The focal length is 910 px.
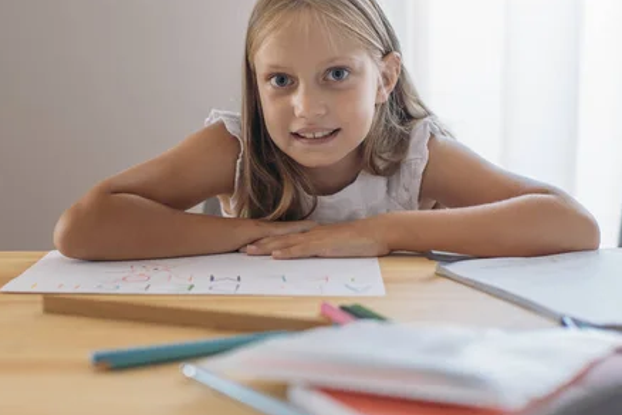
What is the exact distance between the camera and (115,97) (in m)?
2.23

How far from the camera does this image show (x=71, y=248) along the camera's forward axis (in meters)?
1.01

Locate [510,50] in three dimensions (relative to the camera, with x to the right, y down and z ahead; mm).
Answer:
(501, -395, 2291)

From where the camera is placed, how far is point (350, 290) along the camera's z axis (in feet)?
2.66

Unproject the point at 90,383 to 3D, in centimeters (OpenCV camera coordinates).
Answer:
(-13, 10, 54)

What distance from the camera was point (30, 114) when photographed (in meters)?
2.23

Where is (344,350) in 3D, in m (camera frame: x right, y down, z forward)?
(0.02, 0.07, 0.48)

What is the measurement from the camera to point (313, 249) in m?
0.99

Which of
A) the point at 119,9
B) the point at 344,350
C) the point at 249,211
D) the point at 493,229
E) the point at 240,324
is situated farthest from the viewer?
the point at 119,9

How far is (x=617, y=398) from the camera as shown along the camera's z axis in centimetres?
24

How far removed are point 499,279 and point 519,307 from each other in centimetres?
9

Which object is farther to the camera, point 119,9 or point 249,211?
point 119,9

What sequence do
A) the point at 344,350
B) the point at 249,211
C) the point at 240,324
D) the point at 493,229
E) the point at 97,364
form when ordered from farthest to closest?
1. the point at 249,211
2. the point at 493,229
3. the point at 240,324
4. the point at 97,364
5. the point at 344,350

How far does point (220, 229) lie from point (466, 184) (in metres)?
0.42

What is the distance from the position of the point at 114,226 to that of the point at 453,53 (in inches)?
57.4

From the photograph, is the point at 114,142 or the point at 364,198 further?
the point at 114,142

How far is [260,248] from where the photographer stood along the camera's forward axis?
102cm

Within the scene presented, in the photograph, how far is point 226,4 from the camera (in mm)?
2223

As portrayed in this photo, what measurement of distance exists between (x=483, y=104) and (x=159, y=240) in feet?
4.81

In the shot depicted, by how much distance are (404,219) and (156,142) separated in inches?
50.7

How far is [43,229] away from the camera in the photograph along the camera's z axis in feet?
7.42

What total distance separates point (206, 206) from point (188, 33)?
87cm

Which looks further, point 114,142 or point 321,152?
point 114,142
